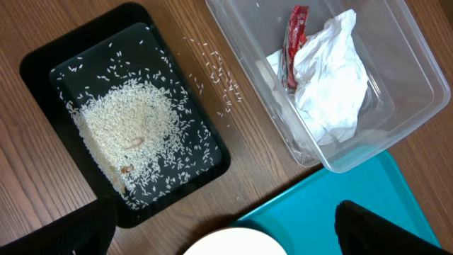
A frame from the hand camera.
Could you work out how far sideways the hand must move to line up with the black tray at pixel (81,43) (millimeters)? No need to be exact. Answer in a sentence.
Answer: The TCP must translate sideways to align with the black tray at pixel (81,43), by 214 mm to the left.
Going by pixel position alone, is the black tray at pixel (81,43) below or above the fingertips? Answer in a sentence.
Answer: In the shot, the black tray at pixel (81,43) is above the fingertips.
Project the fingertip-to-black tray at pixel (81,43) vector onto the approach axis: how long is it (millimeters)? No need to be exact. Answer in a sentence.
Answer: In the gripper's forward direction, the gap from the tips to the black tray at pixel (81,43) measures 280 mm.
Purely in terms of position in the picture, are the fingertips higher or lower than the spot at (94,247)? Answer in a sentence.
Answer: The fingertips are higher in the picture.
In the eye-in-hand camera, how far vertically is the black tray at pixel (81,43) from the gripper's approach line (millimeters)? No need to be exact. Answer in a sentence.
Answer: The up/down offset of the black tray at pixel (81,43) from the tool axis, in the tool frame, is 38 mm up.
